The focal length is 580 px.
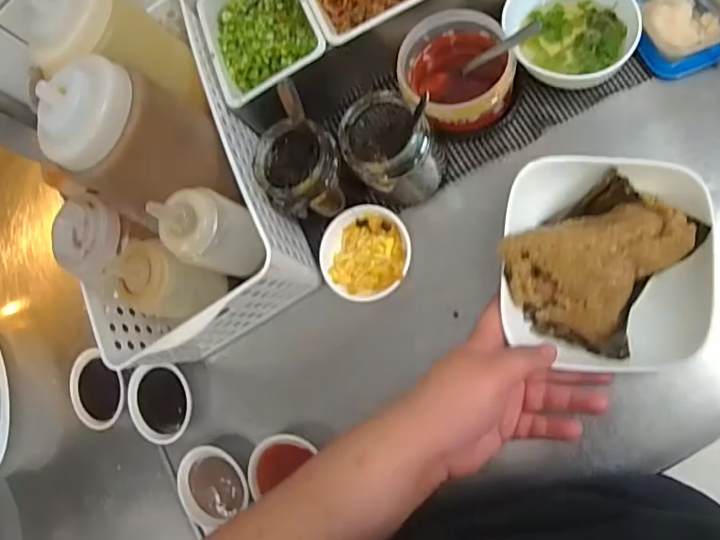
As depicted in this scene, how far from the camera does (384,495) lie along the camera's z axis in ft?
1.057

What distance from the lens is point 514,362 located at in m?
0.341

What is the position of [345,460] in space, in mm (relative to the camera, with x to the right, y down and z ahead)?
(-12, 112, 332)

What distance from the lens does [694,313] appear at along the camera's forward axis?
1.134ft

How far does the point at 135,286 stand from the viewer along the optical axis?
363 mm

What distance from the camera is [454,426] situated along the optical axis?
325 millimetres

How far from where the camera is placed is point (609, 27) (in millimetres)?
415

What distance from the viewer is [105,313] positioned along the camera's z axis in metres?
0.417

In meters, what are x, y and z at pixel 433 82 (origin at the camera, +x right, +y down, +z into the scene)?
(0.054, -0.150, 0.447)

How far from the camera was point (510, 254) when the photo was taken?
381 mm

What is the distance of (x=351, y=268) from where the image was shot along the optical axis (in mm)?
451

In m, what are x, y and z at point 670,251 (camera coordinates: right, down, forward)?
(0.201, -0.013, 0.340)
